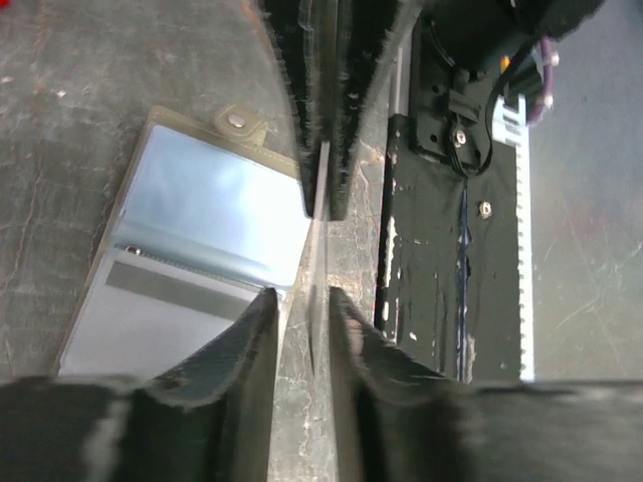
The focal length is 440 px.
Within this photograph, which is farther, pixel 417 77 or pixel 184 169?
pixel 417 77

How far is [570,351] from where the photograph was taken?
33.1 cm

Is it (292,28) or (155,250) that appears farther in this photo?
(155,250)

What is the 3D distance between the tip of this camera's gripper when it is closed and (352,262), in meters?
0.122

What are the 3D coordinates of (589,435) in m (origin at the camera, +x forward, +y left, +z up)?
(0.034, -0.021, -0.015)

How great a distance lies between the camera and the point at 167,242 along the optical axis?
0.214 meters

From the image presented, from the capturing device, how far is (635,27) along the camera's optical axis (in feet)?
1.547

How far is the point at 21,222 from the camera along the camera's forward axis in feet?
0.645

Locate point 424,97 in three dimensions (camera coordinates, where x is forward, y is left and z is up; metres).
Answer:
(0.310, -0.073, 0.102)

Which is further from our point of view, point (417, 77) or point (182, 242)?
point (417, 77)

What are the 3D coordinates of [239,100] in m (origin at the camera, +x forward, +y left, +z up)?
(0.258, 0.049, 0.084)

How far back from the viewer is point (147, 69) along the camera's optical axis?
0.237 m

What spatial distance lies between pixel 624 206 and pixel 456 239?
0.204 m

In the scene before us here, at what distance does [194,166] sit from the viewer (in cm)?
22.3

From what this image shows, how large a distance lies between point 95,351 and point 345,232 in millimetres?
152

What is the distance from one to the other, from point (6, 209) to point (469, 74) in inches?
12.09

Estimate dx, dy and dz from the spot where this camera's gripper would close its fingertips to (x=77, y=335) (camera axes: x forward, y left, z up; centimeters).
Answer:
(3.2, 9.7, -2.2)

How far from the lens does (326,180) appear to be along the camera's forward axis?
116 mm

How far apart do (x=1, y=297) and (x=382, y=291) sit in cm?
20.0

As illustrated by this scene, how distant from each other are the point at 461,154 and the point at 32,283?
0.900 feet

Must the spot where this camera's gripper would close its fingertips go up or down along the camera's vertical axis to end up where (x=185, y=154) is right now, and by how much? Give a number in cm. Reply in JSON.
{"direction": "up", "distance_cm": 6.4}

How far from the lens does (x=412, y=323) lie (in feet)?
0.913

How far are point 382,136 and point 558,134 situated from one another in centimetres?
18.3

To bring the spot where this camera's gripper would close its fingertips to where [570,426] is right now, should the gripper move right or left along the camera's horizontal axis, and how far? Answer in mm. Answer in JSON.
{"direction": "right", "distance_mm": 27}

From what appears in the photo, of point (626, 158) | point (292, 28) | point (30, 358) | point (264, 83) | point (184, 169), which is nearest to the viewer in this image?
point (292, 28)

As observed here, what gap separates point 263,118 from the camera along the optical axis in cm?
26.0

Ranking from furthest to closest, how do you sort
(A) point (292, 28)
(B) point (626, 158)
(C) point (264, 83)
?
(B) point (626, 158) → (C) point (264, 83) → (A) point (292, 28)
